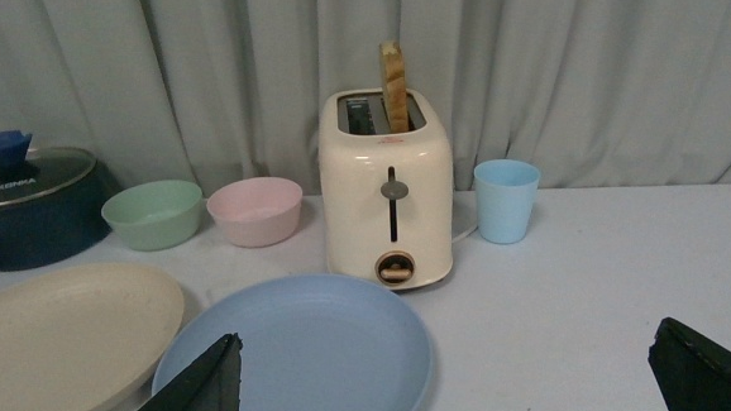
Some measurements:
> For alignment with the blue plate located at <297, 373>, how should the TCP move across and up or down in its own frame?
left 0.084 meters and down 0.258 meters
